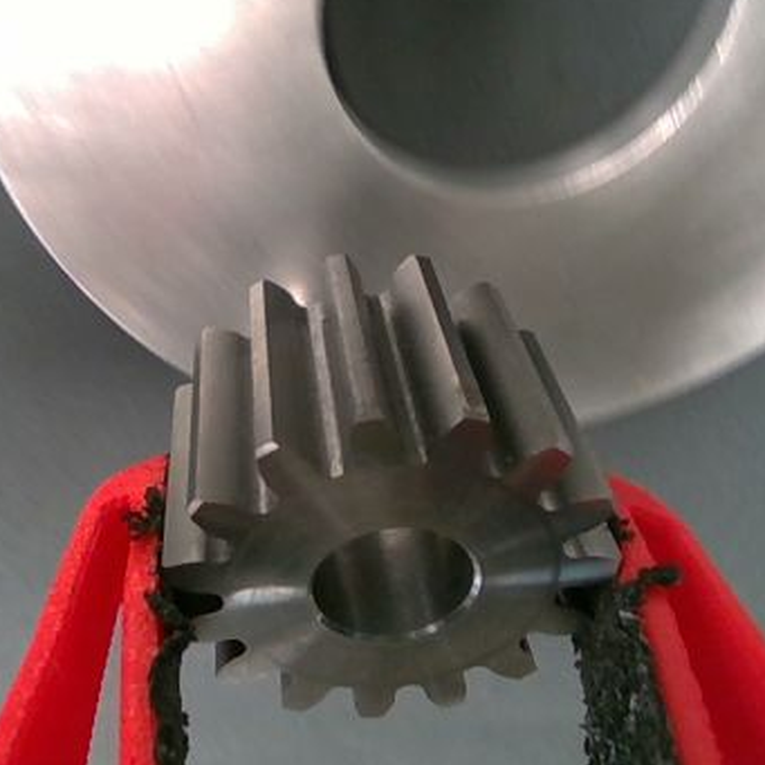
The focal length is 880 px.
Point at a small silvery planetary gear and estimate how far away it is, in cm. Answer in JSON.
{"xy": [389, 508], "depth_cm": 7.5}
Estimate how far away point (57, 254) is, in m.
0.118
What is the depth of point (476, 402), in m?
0.071
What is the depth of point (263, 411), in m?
0.074
